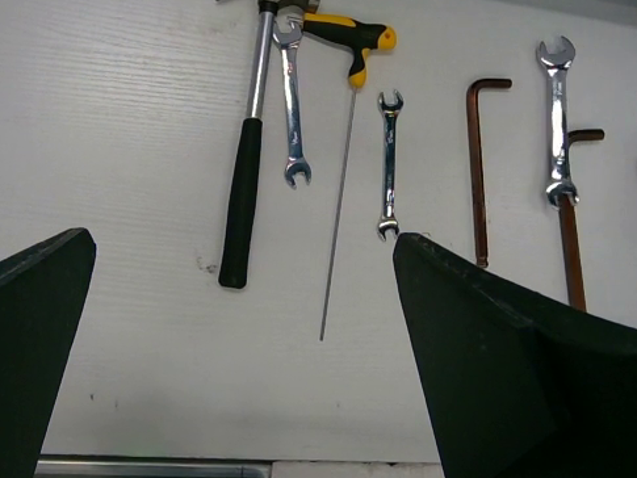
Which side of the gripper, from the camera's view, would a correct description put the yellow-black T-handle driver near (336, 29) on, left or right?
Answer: right
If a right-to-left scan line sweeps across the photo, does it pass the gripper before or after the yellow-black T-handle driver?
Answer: after
